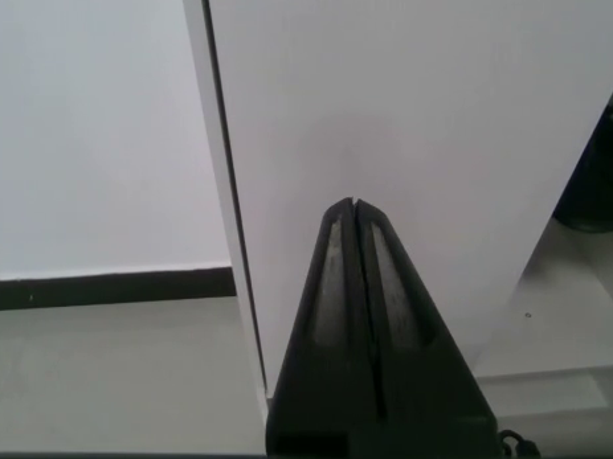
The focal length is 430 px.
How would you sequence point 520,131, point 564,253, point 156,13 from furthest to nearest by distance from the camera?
point 564,253 > point 156,13 > point 520,131

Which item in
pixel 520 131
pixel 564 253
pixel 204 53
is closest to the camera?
pixel 204 53

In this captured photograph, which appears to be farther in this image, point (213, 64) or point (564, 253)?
point (564, 253)

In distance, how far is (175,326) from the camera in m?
0.76

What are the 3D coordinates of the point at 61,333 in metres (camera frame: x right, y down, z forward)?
(-0.423, 0.181, 0.753)

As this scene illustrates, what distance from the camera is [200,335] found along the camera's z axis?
744mm

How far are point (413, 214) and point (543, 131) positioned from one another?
0.10m

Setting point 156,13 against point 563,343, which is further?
point 563,343

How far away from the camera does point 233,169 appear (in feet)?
0.86

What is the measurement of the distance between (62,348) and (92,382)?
0.302 ft

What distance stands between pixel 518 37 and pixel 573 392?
632mm

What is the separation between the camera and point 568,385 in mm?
661

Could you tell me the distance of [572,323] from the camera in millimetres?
594

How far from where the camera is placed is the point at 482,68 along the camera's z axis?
242 millimetres

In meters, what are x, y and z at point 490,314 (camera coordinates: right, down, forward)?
(0.182, 0.084, 0.419)

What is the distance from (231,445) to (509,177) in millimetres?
535

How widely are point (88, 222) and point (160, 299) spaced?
19.0cm

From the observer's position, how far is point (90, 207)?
0.65 metres

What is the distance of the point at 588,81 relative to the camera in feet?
0.84

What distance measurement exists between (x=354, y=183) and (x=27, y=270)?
672 millimetres

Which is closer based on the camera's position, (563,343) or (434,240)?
(434,240)

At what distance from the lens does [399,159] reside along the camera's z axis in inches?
10.90

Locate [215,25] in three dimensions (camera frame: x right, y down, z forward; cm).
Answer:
(-4.3, -9.7, 20.7)
